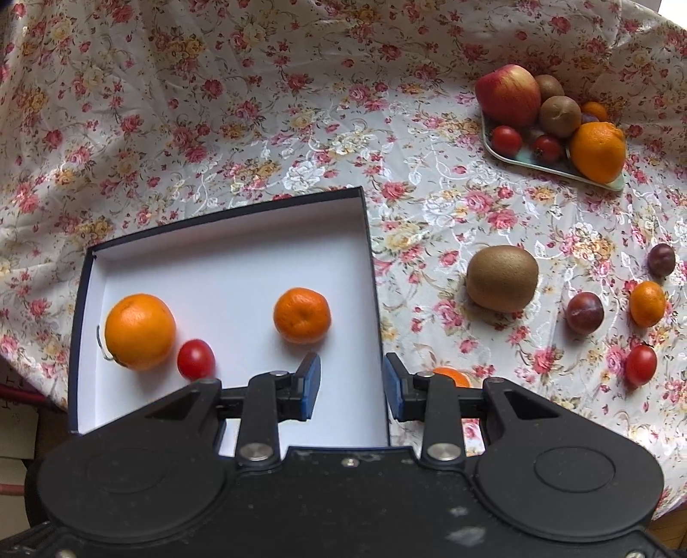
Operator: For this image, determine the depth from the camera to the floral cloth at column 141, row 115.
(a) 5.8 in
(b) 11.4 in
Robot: b
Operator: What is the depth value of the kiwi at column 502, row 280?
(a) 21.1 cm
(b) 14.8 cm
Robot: a
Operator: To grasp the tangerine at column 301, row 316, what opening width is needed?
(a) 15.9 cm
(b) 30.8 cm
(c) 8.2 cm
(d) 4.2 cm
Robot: d
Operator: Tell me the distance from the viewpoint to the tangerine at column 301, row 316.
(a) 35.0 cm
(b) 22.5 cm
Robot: b
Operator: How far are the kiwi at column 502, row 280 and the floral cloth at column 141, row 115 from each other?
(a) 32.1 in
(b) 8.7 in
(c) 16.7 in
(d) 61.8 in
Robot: c
